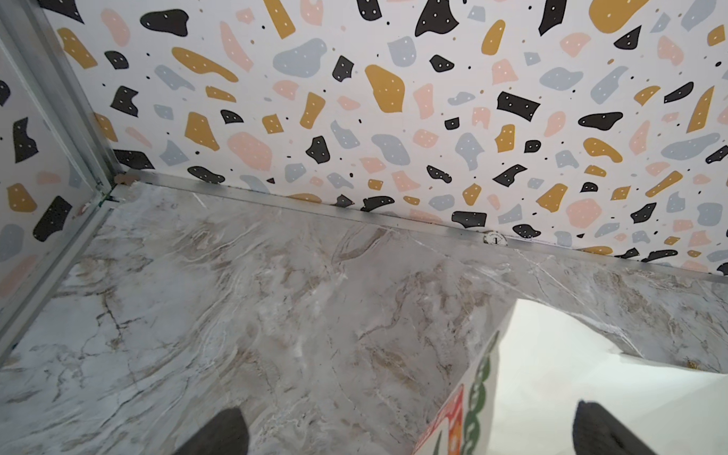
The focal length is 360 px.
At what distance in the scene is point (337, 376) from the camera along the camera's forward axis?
398 millimetres

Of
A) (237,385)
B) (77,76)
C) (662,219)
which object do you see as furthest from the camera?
(662,219)

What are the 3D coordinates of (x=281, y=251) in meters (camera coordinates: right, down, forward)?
(-0.104, 0.030, 0.486)

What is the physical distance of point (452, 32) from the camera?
0.363m

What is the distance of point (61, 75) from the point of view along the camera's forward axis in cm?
44.3

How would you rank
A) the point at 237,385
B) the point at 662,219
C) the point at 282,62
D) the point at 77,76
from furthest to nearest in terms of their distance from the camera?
the point at 662,219 > the point at 77,76 > the point at 282,62 > the point at 237,385

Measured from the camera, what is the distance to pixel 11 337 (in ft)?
1.336

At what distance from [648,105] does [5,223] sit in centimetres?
74.2

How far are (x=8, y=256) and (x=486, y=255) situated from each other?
581 mm

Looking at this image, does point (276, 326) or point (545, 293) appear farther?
point (545, 293)

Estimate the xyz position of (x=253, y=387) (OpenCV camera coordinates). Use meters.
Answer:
(-0.110, 0.153, 0.386)

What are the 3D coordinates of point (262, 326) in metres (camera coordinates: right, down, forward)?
(-0.111, 0.105, 0.424)

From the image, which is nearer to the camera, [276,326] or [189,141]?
[276,326]

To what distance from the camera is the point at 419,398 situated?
0.390 metres

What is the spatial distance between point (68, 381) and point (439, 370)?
0.366m

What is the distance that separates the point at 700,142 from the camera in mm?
406

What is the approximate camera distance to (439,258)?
50.7 centimetres

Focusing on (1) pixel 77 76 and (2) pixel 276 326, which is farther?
(1) pixel 77 76

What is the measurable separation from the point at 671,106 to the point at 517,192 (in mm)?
206

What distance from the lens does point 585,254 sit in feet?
1.808

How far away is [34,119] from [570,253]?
73.2 centimetres

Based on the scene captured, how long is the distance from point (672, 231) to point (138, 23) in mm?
768

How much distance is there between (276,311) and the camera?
0.436 meters
